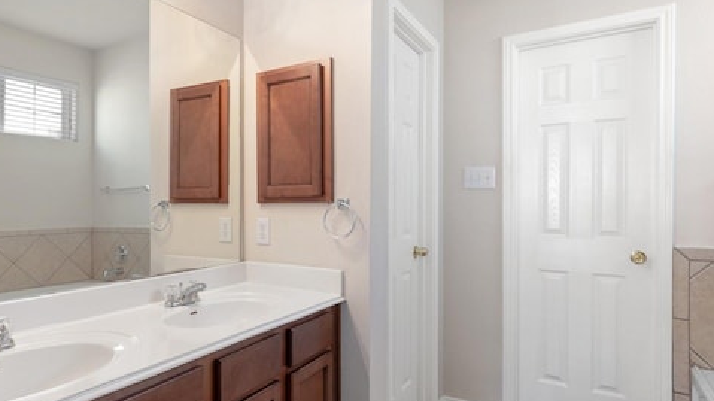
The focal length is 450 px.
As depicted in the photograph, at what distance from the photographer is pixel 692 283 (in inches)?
85.7

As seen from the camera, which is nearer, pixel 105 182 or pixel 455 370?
pixel 105 182

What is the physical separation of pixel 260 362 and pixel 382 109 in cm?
109

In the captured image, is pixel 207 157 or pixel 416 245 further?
pixel 416 245

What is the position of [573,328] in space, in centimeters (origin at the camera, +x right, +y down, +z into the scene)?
(111, 67, 246)

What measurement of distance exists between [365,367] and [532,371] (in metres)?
1.22

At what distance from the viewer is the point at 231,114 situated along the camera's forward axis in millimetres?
2012

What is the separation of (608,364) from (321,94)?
196 cm

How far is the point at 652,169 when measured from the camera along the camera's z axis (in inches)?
89.1

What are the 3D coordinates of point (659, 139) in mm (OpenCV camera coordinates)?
(1378, -280, 2217)

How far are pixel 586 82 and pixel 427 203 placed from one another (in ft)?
3.29

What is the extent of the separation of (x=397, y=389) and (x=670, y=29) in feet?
6.94

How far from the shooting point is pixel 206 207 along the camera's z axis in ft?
6.33

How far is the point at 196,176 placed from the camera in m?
1.90

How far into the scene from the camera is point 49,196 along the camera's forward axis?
1328 millimetres

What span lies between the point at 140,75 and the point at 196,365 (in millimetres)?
1114

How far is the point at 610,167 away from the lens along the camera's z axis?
237 centimetres

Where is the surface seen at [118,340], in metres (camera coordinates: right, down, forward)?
(-0.64, 0.38, 1.15)

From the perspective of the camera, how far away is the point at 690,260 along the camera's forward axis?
2.17 metres

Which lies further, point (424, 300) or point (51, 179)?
point (424, 300)

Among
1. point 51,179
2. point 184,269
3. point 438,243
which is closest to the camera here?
point 51,179

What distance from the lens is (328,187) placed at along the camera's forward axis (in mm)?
1832

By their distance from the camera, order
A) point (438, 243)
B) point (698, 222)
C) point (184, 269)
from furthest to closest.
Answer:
point (438, 243), point (698, 222), point (184, 269)
